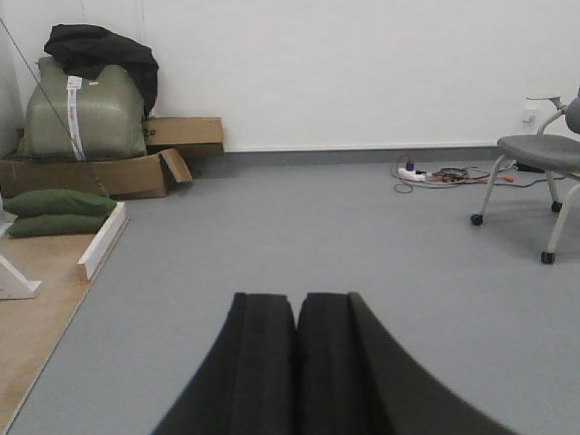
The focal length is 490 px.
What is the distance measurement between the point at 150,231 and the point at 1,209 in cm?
69.0

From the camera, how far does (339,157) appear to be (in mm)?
3391

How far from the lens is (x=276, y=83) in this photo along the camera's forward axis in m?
3.159

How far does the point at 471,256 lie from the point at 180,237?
130.8 cm

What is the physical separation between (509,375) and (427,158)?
7.127 feet

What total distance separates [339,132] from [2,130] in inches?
79.32

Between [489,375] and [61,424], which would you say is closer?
[61,424]

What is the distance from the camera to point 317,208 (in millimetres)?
2651

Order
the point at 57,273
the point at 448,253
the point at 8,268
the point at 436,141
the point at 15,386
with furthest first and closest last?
1. the point at 436,141
2. the point at 448,253
3. the point at 57,273
4. the point at 8,268
5. the point at 15,386

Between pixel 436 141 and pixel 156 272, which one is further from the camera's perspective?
pixel 436 141

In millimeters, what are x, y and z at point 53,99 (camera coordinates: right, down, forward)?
(-1245, -623, 2638)

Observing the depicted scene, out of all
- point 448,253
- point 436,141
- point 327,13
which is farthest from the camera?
point 436,141

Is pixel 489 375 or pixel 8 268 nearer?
pixel 489 375

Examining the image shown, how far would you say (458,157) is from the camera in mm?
3453

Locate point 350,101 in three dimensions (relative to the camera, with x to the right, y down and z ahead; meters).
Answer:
(0.395, -0.761, 3.234)

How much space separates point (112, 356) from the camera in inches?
61.32

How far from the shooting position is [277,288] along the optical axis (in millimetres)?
1885

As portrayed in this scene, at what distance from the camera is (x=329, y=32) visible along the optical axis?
304.6cm

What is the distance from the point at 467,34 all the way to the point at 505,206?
1.178m

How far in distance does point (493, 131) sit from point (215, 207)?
78.59 inches

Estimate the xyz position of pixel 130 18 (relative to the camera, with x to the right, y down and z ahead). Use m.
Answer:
(-0.948, -1.187, 2.953)

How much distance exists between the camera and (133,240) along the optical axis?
2313 mm

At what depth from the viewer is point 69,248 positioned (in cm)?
220.2
